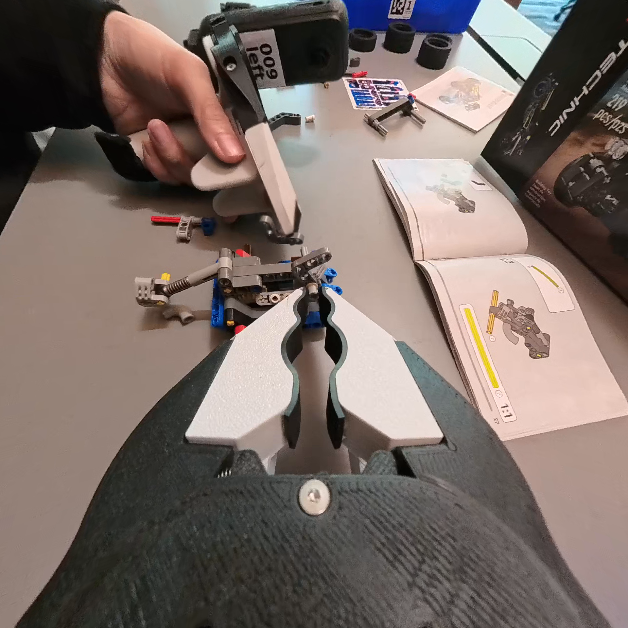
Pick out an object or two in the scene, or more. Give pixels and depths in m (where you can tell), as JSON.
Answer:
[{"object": "dark grey angled beam", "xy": [271, 231], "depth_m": 0.163}, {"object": "blue-and-grey brick assembly", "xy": [244, 282], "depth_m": 0.150}, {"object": "light grey pin", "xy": [311, 288]}, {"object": "table", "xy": [85, 374], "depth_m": 0.154}]

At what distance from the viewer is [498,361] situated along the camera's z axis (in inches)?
6.93

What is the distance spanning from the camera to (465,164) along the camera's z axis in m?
0.284

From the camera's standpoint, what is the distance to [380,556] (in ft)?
0.140

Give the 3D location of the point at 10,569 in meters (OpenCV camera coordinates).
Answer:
(-0.131, 0.111, 0.114)

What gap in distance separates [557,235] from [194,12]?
0.595 m

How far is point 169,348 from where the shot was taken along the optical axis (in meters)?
0.165

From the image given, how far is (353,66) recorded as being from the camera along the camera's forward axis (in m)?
0.371

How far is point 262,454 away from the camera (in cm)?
7.1

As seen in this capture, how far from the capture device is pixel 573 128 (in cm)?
20.9

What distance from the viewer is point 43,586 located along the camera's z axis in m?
0.113

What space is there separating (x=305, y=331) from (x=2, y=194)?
264mm

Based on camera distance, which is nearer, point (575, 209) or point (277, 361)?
point (277, 361)

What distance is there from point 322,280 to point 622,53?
0.828ft

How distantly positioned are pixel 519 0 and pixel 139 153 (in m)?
3.661

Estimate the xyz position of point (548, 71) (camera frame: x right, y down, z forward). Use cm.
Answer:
(19.2, -19.9, 21.6)

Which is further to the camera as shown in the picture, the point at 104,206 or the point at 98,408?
the point at 104,206

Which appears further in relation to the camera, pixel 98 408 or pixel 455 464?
pixel 98 408
